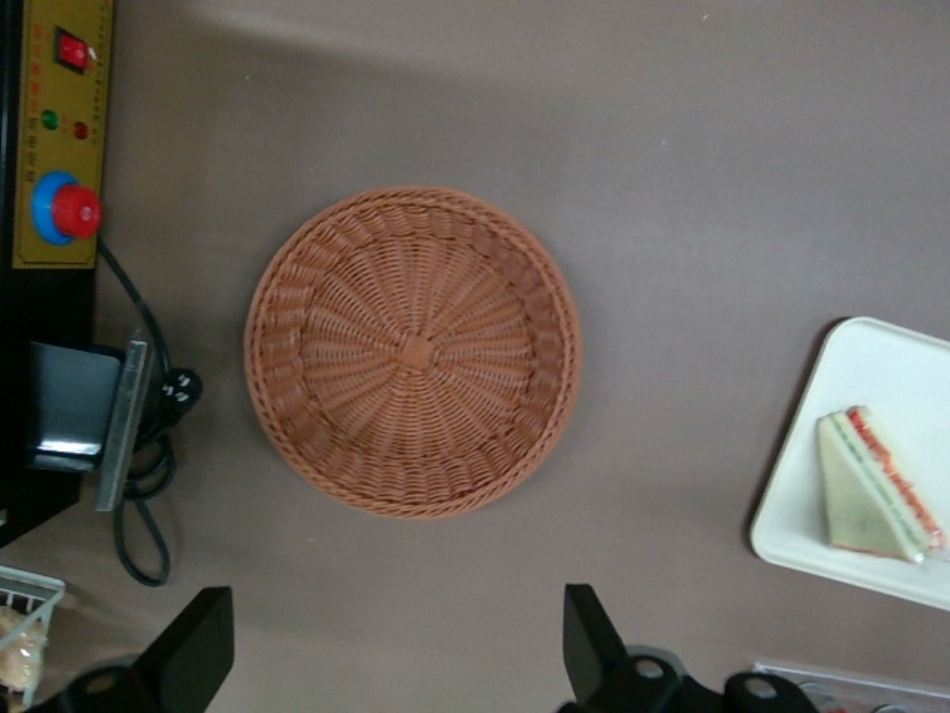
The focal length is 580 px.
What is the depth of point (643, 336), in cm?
55.7
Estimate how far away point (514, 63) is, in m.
0.515
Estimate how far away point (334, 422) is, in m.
0.547
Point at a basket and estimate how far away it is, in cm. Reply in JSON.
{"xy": [413, 334], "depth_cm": 53.4}
